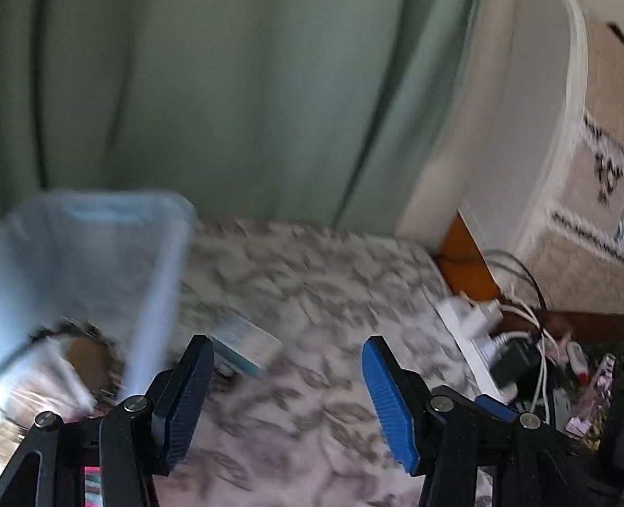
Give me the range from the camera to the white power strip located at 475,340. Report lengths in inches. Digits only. 14
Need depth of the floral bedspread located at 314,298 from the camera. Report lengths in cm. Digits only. 38
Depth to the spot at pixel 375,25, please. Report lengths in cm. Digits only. 28
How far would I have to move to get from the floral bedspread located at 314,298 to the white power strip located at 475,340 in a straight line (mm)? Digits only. 220
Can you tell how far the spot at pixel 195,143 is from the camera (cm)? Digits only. 37
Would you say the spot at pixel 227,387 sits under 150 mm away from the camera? no
